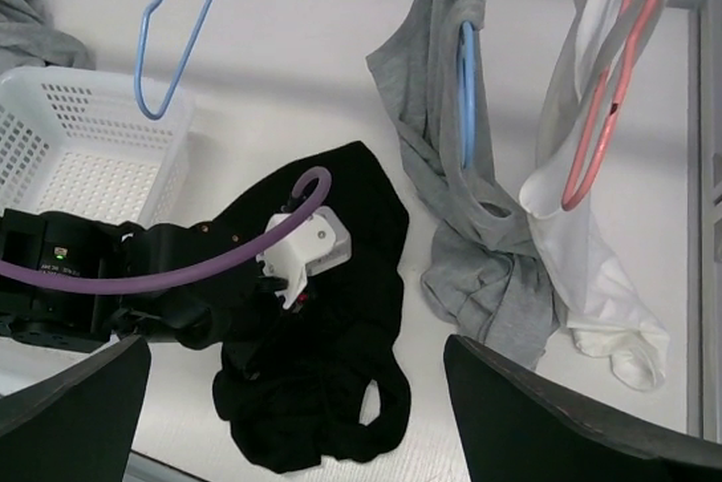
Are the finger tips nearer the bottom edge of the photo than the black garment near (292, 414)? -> nope
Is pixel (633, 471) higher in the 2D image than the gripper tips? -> nope
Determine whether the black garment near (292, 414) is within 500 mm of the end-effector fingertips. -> yep
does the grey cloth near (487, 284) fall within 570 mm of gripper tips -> yep
